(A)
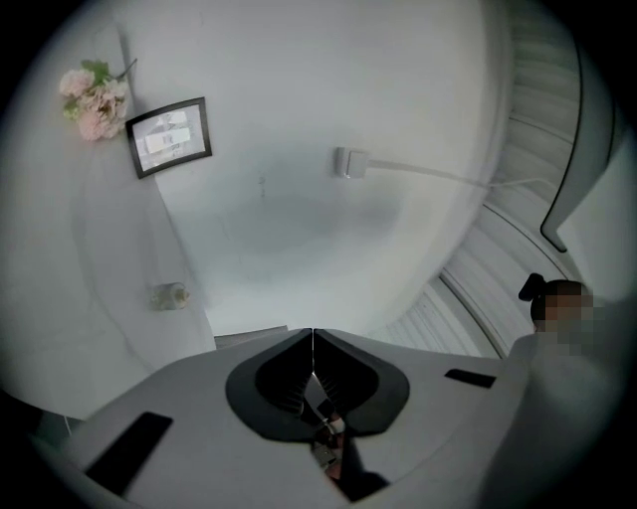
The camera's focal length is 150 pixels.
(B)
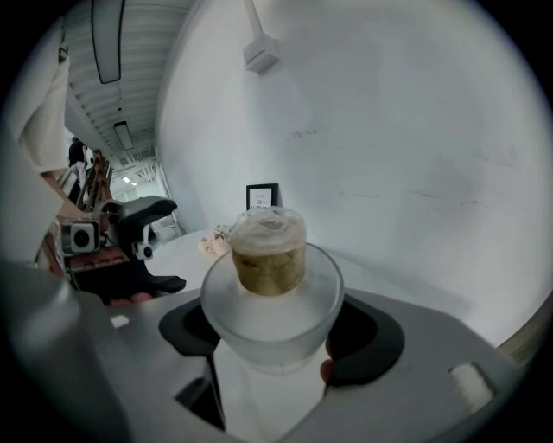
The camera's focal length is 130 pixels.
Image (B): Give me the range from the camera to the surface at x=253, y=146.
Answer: 390mm
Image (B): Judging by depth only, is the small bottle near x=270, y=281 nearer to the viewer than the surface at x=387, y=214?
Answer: Yes
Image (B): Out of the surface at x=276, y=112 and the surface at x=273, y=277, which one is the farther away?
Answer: The surface at x=276, y=112
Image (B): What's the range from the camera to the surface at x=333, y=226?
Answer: 323mm
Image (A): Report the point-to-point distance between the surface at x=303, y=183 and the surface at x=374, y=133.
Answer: 269mm
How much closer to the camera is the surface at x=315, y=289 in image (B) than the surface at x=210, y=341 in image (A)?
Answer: 368mm
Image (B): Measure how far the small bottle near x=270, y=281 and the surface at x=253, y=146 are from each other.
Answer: 425mm
